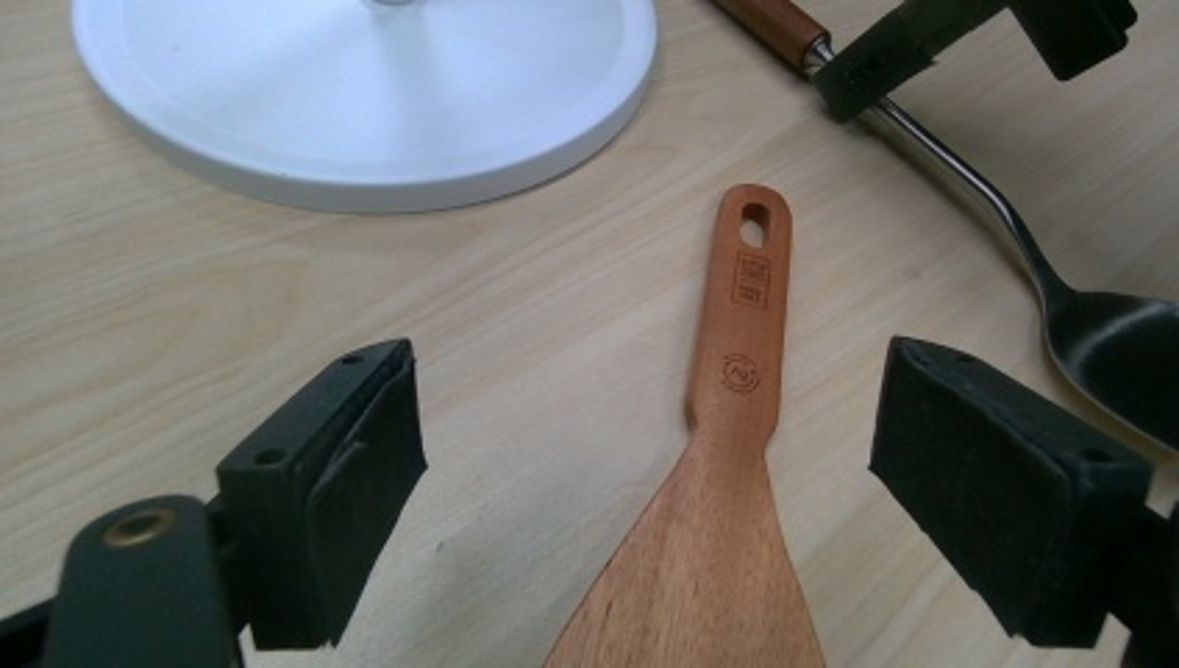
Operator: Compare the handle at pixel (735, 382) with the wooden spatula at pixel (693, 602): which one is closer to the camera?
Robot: I'd say the wooden spatula.
